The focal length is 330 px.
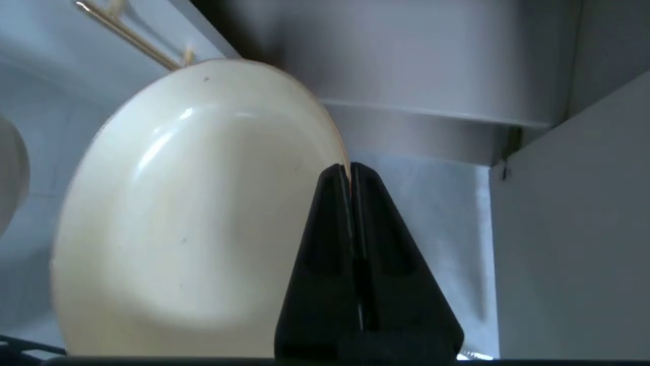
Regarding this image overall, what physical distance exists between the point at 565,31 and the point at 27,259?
3.142ft

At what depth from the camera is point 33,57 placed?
1.528 feet

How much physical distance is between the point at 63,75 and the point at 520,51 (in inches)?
27.44

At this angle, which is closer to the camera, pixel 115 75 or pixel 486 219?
pixel 115 75

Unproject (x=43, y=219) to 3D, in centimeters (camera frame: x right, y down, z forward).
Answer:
(-54.1, 7.1, 63.3)

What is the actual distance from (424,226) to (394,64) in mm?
502

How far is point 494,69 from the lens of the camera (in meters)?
0.450

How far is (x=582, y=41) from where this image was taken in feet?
1.337

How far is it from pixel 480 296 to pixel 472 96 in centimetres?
56.5

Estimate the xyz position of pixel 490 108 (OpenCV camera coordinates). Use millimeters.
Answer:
(227, -101, 452)

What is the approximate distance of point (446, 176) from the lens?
0.858m

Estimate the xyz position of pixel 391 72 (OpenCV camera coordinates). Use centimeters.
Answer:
(9.7, -15.8, 48.0)

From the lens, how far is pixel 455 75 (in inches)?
18.32

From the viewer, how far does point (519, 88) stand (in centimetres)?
44.1

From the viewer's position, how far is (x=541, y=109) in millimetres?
435

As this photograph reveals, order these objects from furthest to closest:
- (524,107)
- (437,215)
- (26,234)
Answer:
1. (437,215)
2. (26,234)
3. (524,107)

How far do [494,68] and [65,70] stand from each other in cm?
63.2

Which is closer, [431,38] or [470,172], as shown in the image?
[431,38]

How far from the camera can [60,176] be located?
2.109 feet

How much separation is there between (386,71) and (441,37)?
8.9 centimetres

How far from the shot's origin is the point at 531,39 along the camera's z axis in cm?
43.4

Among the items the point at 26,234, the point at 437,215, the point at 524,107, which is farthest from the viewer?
the point at 437,215

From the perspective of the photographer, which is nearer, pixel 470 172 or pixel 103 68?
pixel 103 68
